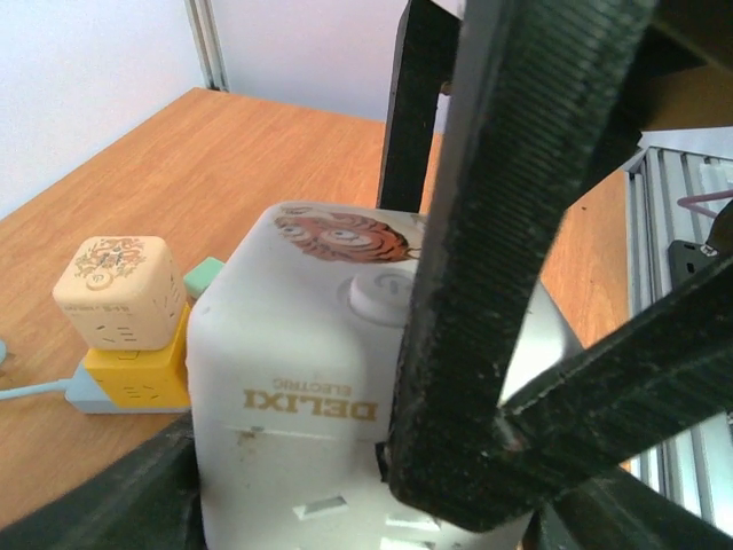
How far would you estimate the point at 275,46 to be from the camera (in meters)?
0.737

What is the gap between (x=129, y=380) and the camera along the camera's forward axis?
1.010 ft

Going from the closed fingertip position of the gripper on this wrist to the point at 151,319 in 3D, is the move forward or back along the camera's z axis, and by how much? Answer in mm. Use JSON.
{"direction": "forward", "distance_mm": 186}

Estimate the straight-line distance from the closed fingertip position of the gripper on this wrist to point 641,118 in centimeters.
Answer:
10.2

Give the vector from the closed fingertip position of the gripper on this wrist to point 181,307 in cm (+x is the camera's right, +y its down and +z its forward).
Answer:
(-13.1, -0.8, 22.6)

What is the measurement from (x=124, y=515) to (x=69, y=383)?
14.47 inches

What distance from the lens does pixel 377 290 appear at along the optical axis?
0.066 metres

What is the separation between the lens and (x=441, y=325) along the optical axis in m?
0.046

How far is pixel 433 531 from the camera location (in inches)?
2.79

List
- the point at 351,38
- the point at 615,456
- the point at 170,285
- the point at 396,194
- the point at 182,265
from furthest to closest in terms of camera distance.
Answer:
the point at 351,38 > the point at 182,265 > the point at 170,285 > the point at 396,194 > the point at 615,456

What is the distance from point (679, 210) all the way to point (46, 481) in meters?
0.694

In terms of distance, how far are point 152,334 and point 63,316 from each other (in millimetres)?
210

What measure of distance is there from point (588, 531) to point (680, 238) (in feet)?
1.798

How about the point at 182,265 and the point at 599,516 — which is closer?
the point at 599,516

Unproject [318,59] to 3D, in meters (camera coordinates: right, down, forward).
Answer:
(-0.071, -0.344, 0.722)

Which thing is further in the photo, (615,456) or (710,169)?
(710,169)

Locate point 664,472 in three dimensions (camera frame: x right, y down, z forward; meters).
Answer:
(0.228, 0.152, 0.336)

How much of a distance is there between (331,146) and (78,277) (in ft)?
1.438

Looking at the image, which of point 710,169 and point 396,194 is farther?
point 710,169

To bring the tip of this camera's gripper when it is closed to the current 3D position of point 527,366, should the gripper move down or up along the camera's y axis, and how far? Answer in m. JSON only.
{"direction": "up", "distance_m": 0.021}

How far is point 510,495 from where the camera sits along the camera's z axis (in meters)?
0.054

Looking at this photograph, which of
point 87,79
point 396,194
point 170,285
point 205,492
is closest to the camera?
point 205,492

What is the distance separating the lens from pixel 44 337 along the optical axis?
416 millimetres

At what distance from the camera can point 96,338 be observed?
28.9cm

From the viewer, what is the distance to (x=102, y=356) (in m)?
0.300

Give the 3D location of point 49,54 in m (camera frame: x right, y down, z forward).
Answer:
(-0.381, -0.264, 0.540)

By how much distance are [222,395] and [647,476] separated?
382 mm
